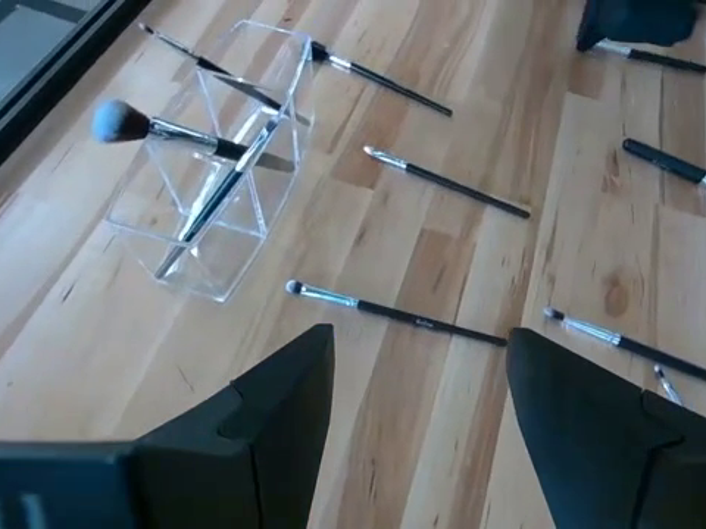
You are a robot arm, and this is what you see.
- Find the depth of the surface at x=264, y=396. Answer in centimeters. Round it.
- roughly 7 centimeters
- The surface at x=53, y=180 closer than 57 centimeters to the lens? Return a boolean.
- true
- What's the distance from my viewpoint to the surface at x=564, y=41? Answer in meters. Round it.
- roughly 0.47 meters
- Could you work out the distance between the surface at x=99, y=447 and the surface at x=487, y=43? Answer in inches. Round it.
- roughly 20 inches
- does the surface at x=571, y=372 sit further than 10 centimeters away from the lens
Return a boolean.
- false
